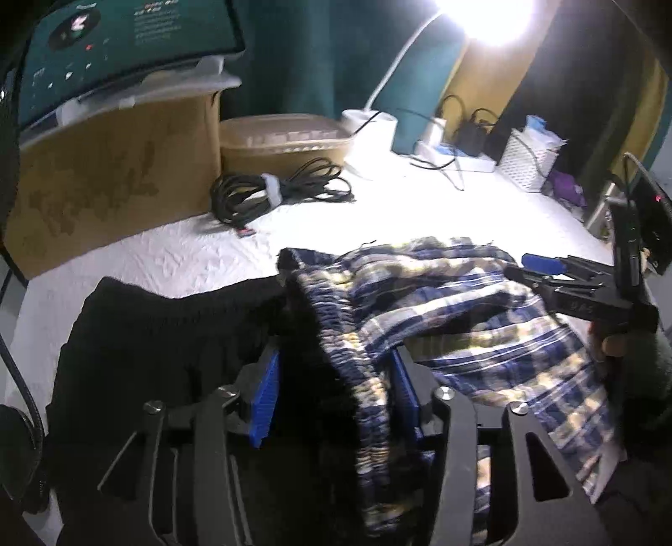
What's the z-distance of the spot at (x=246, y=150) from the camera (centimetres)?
Depth: 20.8 cm.

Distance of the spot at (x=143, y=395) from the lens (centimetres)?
The camera is 9.3 cm from the spot at (x=143, y=395).

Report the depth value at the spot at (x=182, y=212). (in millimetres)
Around 197 mm.

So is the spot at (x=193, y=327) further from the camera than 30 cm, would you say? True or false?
False.

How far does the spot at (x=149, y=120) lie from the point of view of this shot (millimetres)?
Depth: 117 mm.

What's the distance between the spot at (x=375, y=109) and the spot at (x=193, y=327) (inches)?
I'd say 14.1 in.

